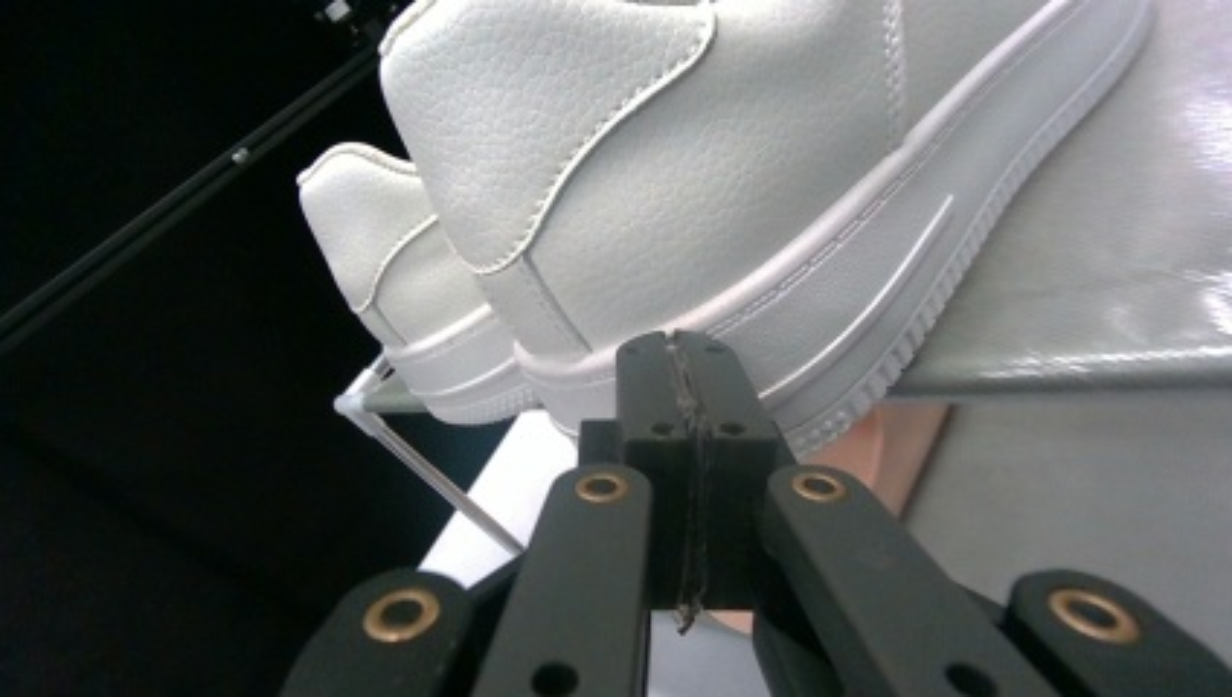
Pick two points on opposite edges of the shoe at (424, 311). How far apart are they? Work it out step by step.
Real size ≈ 9.2 cm
Endpoints: (332, 149), (486, 419)
Size in the image = √((486 - 332)² + (419 - 149)²) = 311 px
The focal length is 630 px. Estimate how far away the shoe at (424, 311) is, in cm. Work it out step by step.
Distance = focal length × real size / size in the image = 630 × 9.2 / 311 = 18.6 cm
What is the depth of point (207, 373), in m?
1.052
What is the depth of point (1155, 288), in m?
0.112
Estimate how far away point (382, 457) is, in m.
1.287
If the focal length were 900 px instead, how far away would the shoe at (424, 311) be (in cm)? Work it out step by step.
Distance = focal length × real size / size in the image = 900 × 9.2 / 311 = 26.6 cm
